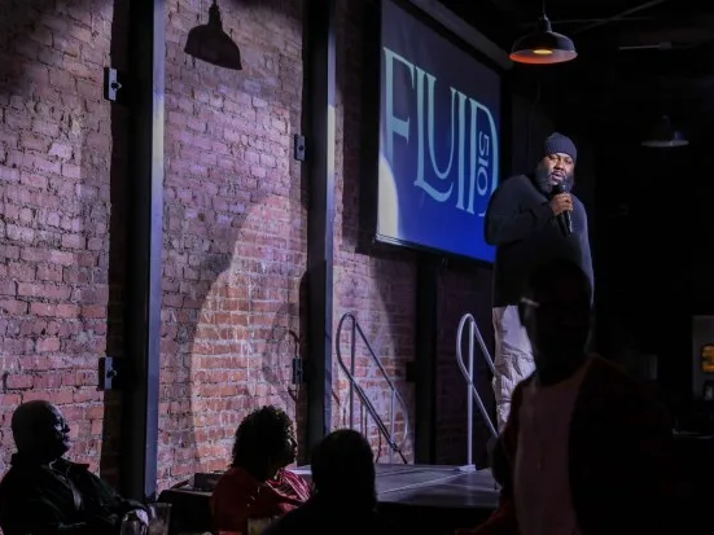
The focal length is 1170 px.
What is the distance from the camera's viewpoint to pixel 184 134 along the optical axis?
19.3 ft

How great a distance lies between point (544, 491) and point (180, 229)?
394 cm

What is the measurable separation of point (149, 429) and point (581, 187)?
813 cm

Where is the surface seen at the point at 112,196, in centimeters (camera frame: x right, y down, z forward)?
(-112, -33, 539)

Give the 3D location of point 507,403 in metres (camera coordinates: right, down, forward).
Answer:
(0.68, 0.61, 5.28)

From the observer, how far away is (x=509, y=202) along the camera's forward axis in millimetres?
5209

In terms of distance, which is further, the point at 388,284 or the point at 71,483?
the point at 388,284

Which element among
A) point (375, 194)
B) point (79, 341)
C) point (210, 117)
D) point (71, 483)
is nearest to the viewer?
point (71, 483)

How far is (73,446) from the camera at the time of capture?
17.0ft

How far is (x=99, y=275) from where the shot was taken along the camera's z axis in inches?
209

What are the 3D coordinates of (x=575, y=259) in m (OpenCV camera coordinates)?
(0.98, -0.03, 5.23)

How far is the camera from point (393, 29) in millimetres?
7705

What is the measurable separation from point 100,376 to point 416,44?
377cm

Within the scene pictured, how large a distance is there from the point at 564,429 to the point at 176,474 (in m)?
3.98

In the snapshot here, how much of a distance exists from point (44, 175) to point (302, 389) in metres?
2.43

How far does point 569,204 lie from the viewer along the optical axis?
16.7 ft

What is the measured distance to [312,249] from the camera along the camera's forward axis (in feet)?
22.9

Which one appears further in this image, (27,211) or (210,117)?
(210,117)

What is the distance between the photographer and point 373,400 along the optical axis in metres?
7.60

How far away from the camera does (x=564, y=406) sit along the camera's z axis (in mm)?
2079

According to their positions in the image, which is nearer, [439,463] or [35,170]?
[35,170]

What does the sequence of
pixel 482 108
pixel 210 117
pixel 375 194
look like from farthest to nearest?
pixel 482 108 > pixel 375 194 > pixel 210 117

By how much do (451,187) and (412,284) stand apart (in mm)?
804
